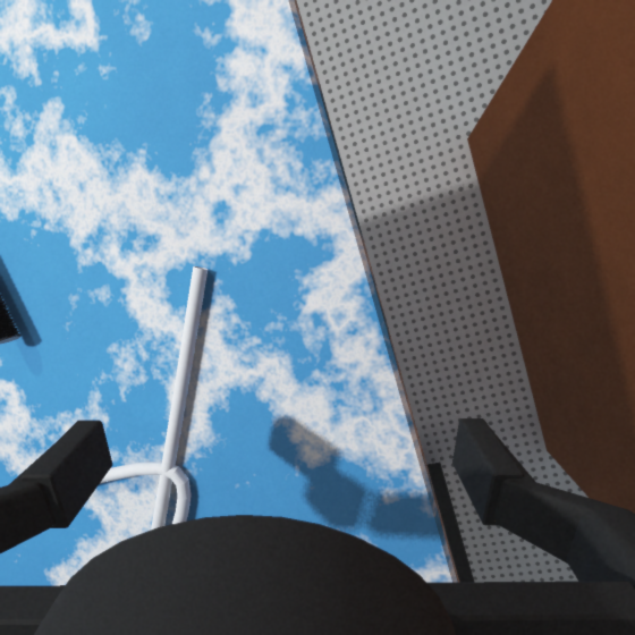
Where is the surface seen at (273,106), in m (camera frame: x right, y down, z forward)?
(-0.017, -0.084, 0.141)

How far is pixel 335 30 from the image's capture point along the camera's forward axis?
950 mm

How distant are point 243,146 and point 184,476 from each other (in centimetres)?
14.9

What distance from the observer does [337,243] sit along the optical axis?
0.143m

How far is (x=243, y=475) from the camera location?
0.165 metres

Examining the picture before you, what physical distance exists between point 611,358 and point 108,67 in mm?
685

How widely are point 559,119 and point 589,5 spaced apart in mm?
136

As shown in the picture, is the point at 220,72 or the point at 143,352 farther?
the point at 143,352

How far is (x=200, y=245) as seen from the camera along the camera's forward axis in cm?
15.4

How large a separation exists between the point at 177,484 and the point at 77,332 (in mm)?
87

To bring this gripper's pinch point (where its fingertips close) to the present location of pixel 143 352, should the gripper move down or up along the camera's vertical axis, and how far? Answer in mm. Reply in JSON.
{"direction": "up", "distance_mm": 22}

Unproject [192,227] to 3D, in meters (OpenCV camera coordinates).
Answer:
(-0.054, -0.039, 0.154)

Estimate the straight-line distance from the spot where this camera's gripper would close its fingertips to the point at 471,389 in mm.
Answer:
1010

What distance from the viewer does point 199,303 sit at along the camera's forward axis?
15.3 cm

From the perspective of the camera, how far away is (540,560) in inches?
40.39

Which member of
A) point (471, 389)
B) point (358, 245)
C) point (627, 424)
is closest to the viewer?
point (358, 245)

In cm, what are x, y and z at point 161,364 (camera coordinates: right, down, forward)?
(-7.2, 2.2, 16.5)

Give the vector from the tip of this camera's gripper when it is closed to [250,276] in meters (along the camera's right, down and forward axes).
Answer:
(-0.018, -0.056, 0.043)

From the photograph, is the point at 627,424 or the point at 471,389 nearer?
the point at 627,424

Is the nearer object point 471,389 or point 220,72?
point 220,72

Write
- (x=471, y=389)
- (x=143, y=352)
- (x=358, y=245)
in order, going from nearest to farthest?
(x=358, y=245)
(x=143, y=352)
(x=471, y=389)

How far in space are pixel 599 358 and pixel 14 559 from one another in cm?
73.5

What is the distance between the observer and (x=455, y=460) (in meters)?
0.110

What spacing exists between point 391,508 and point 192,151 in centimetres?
17.4

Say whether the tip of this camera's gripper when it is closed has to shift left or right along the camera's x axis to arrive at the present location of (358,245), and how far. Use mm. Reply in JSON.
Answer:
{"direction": "right", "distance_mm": 27}

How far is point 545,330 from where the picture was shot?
2.493ft

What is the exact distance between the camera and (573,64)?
1.462ft
